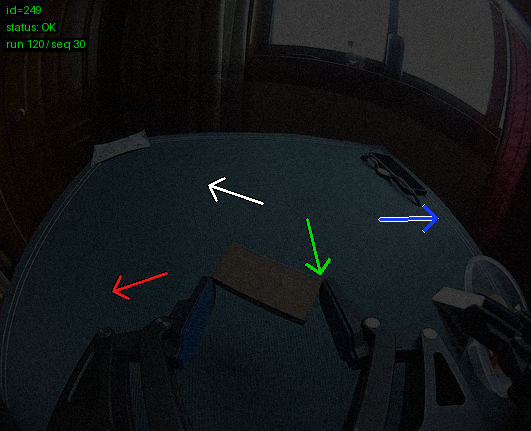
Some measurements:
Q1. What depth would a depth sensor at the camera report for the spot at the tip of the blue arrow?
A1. 29.9 cm

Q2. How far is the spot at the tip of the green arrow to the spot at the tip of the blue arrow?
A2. 29.0 cm

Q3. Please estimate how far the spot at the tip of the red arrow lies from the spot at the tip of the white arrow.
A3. 19.5 cm

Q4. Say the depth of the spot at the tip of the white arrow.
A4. 29.6 cm

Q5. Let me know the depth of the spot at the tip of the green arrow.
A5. 19.7 cm

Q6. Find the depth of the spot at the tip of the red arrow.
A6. 15.2 cm

